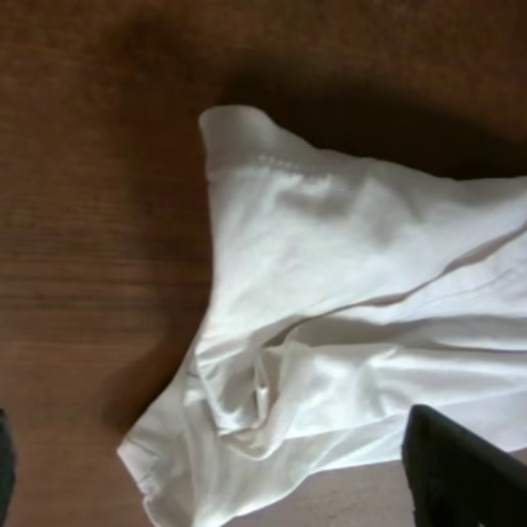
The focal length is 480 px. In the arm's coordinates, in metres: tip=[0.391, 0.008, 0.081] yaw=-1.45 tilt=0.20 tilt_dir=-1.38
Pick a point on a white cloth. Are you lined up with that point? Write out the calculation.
White cloth: pixel (417, 287)
Where the gripper would land: (161, 251)
Gap right in the image: about 0.090 m
Gap up in the image: about -0.010 m
Image right, in the arm's axes = (cos(yaw), sin(yaw)) = (cos(-1.45), sin(-1.45)) = (0.121, -0.993)
Image up, in the arm's axes = (-sin(yaw), cos(yaw)) = (0.993, 0.121)
Move = gap right * image right + gap up * image up = 0.090 * (0.121, -0.993) + (-0.010) * (0.993, 0.121) = (0.001, -0.091) m
Goal = tip + move = (0.391, 0.008) + (0.001, -0.091) = (0.392, -0.083) m
Distance to move = sqrt(0.001^2 + (-0.091)^2) = 0.091 m
Lined up (within 0.02 m)? 0.091 >= 0.02, so no
